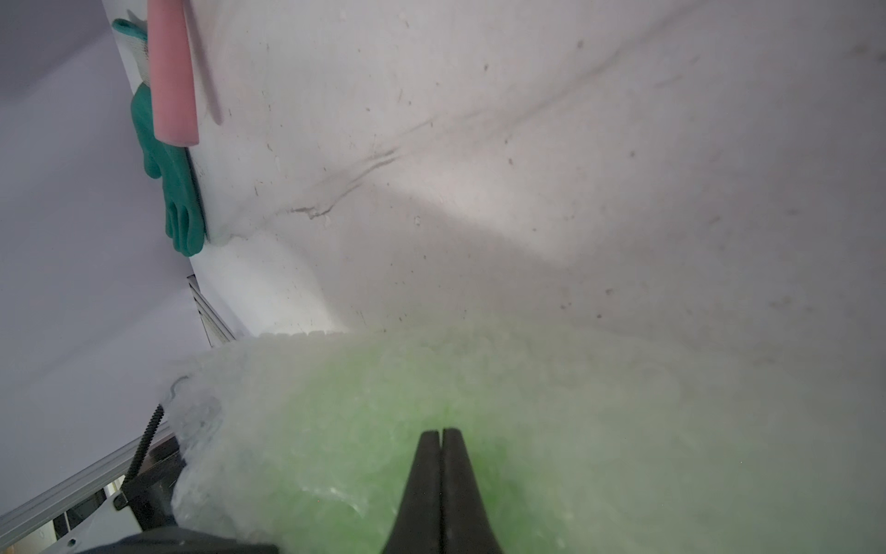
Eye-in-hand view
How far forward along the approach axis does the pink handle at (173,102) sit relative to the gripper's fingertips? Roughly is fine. Approximately 17 centimetres.
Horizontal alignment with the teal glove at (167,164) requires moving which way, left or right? Left.
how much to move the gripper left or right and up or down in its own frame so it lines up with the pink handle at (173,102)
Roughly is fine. 18 centimetres to the left, 9 centimetres up.
